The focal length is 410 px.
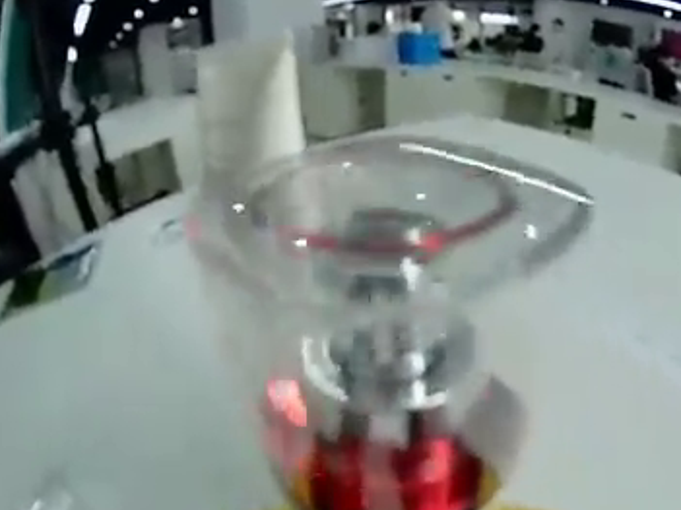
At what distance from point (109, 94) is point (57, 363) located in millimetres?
5597

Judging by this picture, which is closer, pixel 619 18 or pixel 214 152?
pixel 214 152

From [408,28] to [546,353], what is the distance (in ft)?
18.47

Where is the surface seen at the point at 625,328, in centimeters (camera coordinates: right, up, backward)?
(20.7, -4.7, -24.0)

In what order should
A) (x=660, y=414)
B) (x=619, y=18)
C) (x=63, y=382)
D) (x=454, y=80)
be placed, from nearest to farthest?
(x=660, y=414) → (x=63, y=382) → (x=454, y=80) → (x=619, y=18)

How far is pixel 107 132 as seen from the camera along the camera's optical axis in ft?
5.81

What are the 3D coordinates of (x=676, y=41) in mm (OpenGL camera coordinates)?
(3251, 2488, -2696)

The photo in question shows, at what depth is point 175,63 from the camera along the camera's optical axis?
4.80 m

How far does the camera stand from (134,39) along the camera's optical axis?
4415 millimetres

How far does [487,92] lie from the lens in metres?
2.30

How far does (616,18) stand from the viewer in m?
3.59

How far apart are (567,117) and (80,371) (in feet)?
10.87

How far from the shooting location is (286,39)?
98mm

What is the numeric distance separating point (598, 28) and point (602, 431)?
5627 millimetres

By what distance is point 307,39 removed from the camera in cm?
347.3

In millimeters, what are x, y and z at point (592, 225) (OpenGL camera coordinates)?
(270, 42, -381)

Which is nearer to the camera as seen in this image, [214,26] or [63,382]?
[63,382]

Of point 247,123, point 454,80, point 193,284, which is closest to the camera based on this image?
point 247,123

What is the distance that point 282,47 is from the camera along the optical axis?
0.322ft

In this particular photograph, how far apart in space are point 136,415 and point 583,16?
5.88 meters

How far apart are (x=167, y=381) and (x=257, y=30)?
4.47m

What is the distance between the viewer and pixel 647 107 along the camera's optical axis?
5.212 ft

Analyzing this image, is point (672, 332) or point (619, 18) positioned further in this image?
point (619, 18)
